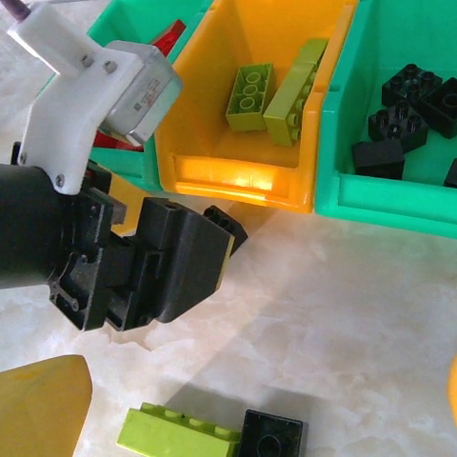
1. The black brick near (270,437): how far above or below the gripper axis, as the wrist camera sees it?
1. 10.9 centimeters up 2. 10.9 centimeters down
2.
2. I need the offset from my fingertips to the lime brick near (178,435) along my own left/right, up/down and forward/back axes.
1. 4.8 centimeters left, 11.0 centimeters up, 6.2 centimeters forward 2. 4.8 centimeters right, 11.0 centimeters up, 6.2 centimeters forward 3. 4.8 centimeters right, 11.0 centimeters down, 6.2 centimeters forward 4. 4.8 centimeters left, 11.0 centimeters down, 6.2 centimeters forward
4.
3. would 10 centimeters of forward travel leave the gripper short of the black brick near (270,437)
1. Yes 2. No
2.
